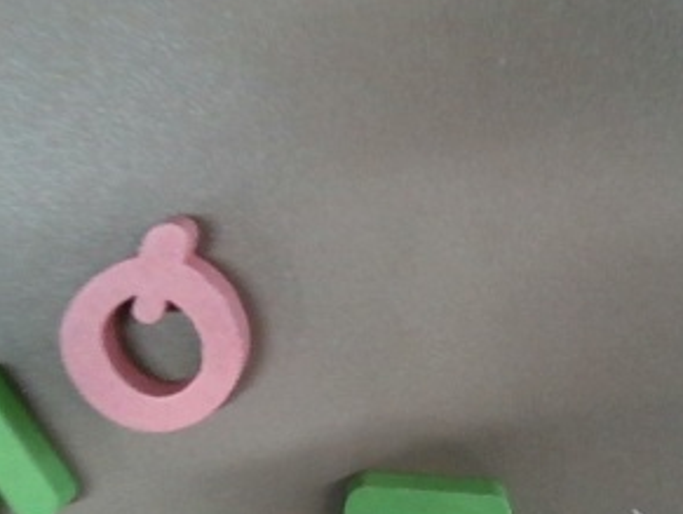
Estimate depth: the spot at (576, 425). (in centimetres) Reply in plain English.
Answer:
I'd say 17.0 cm.
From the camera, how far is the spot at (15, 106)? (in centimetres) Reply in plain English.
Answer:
About 17.0 cm.
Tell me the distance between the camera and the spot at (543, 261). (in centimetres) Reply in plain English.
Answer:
About 16.5 cm.
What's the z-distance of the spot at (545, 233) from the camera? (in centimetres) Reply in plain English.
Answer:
16.4 cm, roughly.
